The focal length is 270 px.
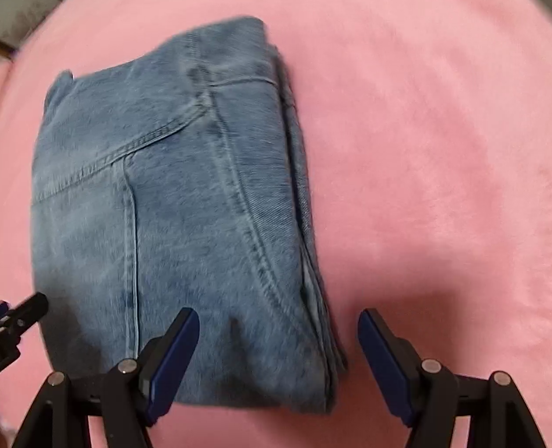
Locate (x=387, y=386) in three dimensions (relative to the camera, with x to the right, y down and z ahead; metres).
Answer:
(0.039, 0.056, 0.075)

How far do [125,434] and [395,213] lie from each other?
15.1cm

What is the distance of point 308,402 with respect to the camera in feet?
0.420

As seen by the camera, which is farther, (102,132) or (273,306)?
(102,132)

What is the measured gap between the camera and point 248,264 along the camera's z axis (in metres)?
0.145

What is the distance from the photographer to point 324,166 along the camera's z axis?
0.154m

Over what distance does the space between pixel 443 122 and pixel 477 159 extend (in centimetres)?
3.0

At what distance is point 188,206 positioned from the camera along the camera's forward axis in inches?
6.32

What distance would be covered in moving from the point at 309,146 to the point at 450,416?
0.494ft

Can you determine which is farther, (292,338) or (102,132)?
(102,132)

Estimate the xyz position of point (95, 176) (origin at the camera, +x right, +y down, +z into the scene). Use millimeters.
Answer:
(-145, -40, 179)

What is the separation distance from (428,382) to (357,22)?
0.748 ft

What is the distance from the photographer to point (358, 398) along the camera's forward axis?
13.0 centimetres

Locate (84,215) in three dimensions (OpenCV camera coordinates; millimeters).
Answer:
(-155, -10, 178)

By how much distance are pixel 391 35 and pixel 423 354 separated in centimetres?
21.6

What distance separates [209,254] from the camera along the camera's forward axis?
0.504 feet

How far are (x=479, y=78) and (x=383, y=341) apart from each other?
0.604 ft

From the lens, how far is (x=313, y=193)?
0.505ft

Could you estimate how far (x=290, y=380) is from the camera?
0.131 m

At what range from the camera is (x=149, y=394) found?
61mm
